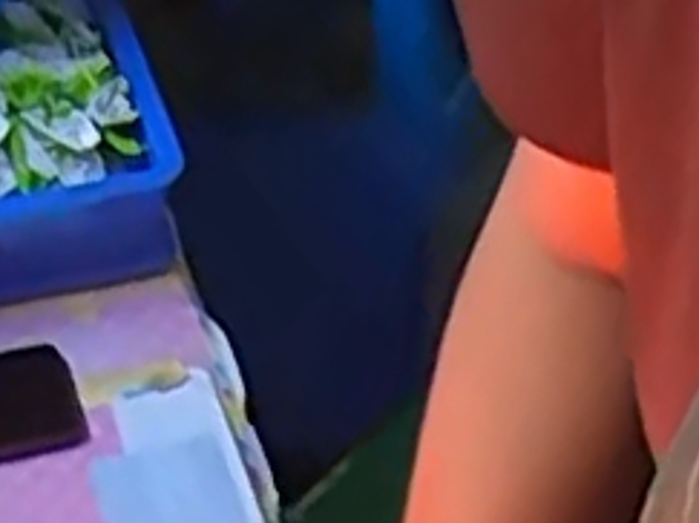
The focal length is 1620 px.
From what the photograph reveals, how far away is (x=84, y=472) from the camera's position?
0.840 metres

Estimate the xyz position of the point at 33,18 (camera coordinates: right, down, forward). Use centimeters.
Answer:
(-19.4, -14.9, 99.0)

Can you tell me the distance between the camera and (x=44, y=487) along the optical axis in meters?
0.834

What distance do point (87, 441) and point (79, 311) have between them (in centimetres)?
11.0

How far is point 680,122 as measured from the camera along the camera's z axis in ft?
1.084

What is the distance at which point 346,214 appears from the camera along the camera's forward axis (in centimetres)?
204.5

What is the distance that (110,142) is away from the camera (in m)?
0.937

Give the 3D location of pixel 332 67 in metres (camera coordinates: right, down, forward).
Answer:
(-0.022, -0.245, 2.067)

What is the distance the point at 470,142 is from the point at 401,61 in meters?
0.151

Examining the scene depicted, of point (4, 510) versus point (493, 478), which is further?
point (4, 510)

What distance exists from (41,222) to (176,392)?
12.4cm

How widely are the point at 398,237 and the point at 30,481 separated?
1287mm

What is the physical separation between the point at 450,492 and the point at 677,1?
212mm

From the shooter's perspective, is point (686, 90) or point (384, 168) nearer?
point (686, 90)

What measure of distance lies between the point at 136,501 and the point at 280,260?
1151mm

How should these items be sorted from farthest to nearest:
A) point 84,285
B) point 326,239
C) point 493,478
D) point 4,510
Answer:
point 326,239 → point 84,285 → point 4,510 → point 493,478

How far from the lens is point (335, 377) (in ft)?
6.592

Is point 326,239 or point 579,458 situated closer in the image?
point 579,458

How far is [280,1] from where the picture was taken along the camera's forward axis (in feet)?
6.669

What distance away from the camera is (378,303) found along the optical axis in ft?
6.752

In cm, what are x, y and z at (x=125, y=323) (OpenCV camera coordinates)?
(-13.0, 3.6, 93.3)

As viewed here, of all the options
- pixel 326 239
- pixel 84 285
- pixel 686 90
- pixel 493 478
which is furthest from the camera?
pixel 326 239

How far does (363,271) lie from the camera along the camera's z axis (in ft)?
6.714
